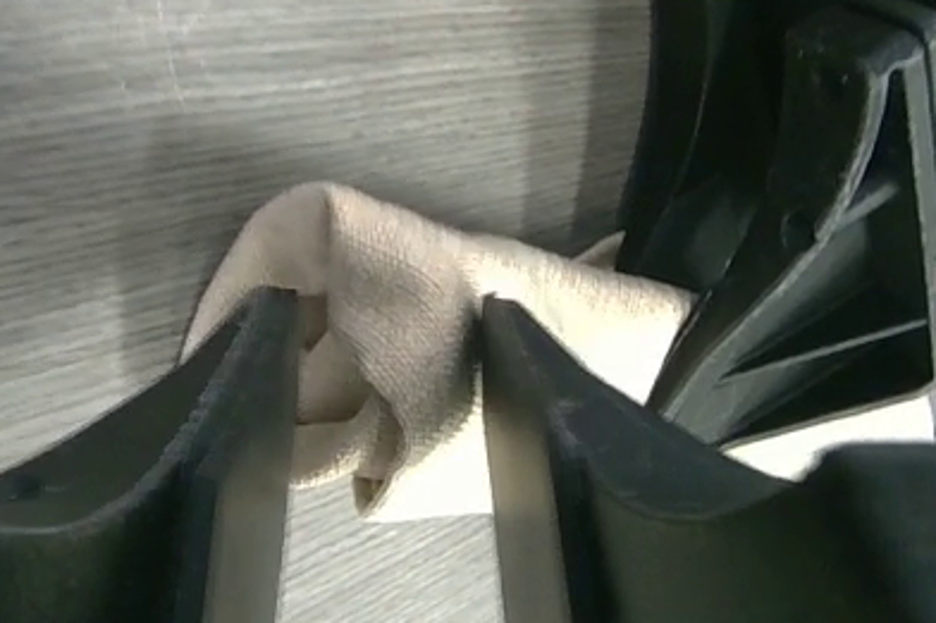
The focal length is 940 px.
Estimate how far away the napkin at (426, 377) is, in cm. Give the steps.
Actual size ≈ 5.2 cm
Opposite edges: (399, 519), (455, 231)
Size in the image = sqrt((455 - 399)^2 + (519 - 231)^2) = 293 px
Depth = focal length * actual size / size in the image = 940 * 5.2 / 293 = 16.7 cm
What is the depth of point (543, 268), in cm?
18.8
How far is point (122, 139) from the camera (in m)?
0.149
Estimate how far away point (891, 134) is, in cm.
18.0
